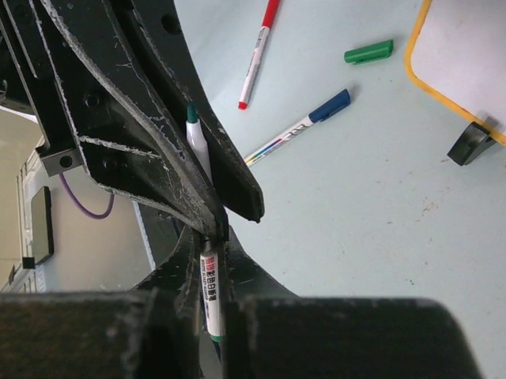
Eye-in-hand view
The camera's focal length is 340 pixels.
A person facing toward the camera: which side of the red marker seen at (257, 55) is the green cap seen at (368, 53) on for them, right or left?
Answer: Left
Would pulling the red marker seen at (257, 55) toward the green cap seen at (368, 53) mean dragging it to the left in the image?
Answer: No
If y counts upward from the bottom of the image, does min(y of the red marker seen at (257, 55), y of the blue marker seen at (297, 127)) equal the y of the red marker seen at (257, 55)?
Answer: No
